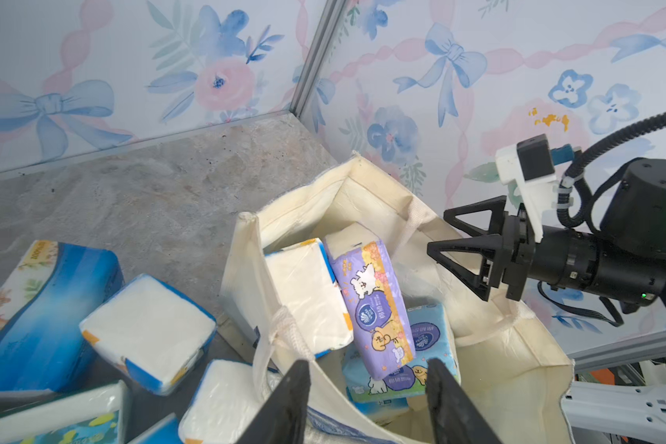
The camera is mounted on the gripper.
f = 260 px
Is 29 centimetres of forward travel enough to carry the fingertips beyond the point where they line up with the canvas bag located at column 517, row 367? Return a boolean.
True
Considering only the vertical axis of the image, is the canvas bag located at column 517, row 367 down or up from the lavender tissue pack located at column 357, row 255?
Down.
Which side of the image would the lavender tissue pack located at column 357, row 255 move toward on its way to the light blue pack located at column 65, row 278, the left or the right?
Left.
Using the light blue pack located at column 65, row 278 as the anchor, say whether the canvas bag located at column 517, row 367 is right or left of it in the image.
Right.
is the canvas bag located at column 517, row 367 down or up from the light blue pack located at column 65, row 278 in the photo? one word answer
Down.
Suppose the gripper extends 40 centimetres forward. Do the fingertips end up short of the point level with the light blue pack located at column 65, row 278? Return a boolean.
False
